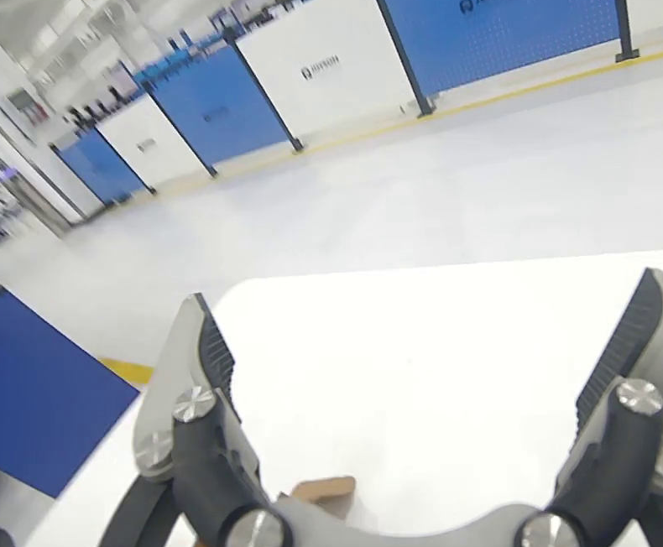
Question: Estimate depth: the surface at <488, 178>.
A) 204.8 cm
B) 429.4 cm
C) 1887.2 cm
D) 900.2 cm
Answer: A)

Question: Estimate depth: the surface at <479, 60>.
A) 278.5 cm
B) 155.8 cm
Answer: A)

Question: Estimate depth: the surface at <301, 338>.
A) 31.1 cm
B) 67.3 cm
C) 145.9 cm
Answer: B)

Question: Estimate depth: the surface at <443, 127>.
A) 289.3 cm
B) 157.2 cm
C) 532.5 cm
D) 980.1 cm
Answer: A)

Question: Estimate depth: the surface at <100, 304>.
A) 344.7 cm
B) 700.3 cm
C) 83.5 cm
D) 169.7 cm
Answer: A)

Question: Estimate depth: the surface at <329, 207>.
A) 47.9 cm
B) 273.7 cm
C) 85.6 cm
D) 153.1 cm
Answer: B)

